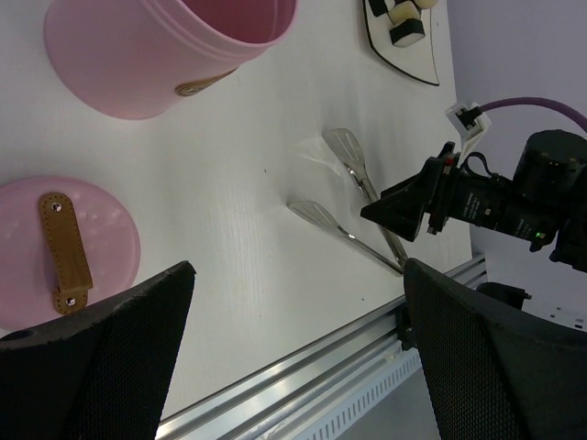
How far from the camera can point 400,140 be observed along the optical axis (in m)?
0.591

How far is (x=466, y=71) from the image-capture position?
808 millimetres

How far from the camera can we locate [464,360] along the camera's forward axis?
3.65 inches

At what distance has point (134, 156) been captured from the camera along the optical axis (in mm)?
296

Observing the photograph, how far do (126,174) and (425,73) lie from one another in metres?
0.574

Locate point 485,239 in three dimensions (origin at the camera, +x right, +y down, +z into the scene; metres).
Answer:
(0.443, 0.044, 0.846)

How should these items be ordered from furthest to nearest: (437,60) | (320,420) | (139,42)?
(437,60) → (320,420) → (139,42)

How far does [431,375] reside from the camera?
0.116 metres

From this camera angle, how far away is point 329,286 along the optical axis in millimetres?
459

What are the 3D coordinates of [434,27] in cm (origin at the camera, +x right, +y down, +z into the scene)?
(26.7, -38.1, 70.0)

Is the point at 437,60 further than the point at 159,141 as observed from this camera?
Yes

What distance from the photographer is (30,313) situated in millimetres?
226

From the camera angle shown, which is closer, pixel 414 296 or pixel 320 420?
pixel 414 296

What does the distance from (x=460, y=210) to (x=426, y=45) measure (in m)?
0.412

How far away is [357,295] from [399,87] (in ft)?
1.155

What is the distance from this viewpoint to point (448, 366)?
103 millimetres

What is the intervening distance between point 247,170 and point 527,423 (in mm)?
334

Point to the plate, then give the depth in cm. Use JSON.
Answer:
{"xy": [413, 60], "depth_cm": 62.7}

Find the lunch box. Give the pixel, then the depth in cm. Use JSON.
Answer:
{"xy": [138, 64], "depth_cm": 21.0}
